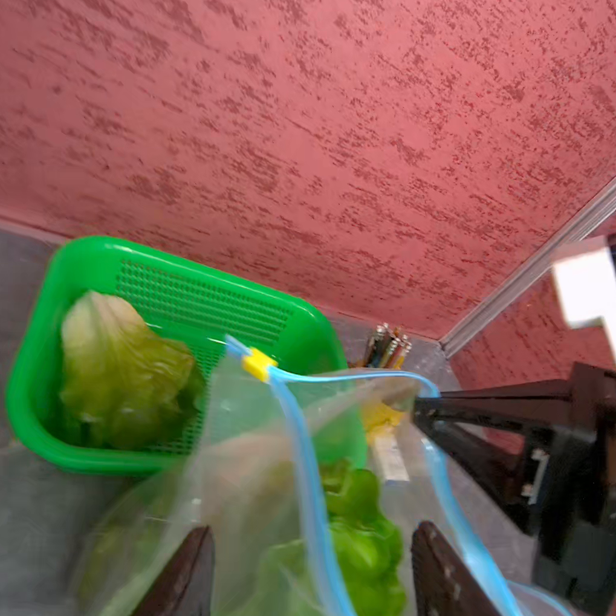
1. left or right for the bagged cabbage near x=133, y=382
[A] right [B] left
B
2. Tell me the distance from the viewpoint to the bagged cabbage near x=133, y=382.
[A] 0.378 meters [B] 0.756 meters [C] 0.189 meters
A
